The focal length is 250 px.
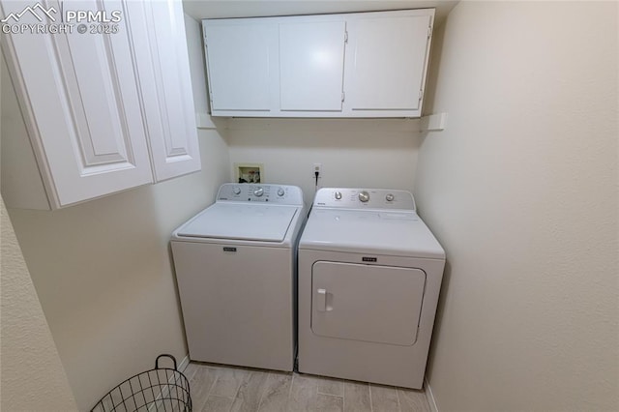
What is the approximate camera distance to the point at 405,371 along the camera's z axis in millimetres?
1555

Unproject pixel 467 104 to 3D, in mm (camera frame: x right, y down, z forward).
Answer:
(804, -514, 1268)

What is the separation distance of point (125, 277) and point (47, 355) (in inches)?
28.0

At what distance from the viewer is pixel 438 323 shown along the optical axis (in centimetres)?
147

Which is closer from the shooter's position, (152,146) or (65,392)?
(65,392)

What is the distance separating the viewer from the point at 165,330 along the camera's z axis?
1.54 metres

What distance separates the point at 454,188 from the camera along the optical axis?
1.38m

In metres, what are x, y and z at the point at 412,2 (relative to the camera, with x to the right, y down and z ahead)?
(0.59, -1.17, 1.43)

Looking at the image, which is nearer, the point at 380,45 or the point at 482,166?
the point at 482,166

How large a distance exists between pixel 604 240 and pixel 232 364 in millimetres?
1975

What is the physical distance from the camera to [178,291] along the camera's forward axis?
5.35ft

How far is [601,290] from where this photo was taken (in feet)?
1.97

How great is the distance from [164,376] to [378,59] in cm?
239

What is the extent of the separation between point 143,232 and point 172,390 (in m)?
1.03

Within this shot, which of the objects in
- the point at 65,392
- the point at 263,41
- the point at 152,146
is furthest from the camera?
the point at 263,41

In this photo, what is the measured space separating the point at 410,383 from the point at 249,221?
1450mm

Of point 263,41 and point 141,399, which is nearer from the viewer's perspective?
point 141,399

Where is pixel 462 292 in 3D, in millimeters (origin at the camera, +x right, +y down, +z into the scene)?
(753, 425, 1225)

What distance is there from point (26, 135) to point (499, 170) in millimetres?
1459

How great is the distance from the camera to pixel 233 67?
1.73 metres

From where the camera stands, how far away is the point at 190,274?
1537mm

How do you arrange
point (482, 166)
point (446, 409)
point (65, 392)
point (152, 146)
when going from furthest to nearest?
point (446, 409) → point (482, 166) → point (152, 146) → point (65, 392)

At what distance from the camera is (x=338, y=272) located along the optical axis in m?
1.40
